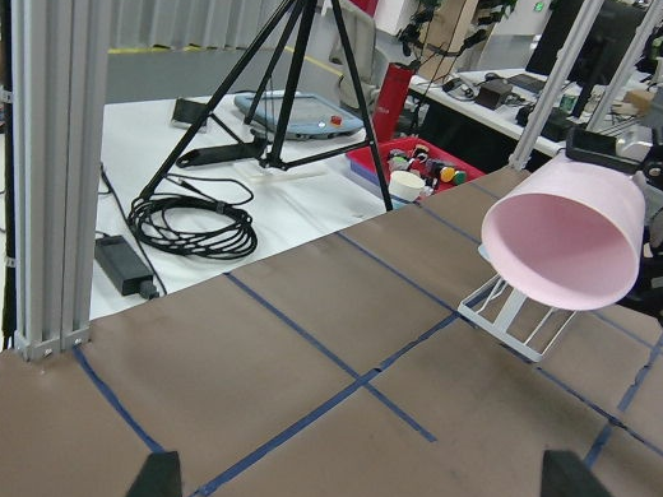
Operator: Looking at the wrist camera feed, what's the up/down separation between the paper cup near x=562, y=237 and the gripper's pointing line? Report lengths in m.
Robot: up by 0.039
Operator: Is the paper cup near x=562, y=237 left or right of the robot hand?
Robot: right
Operator: would 0.1 m of forward travel leave the gripper short of the paper cup near x=562, y=237
Robot: Yes.
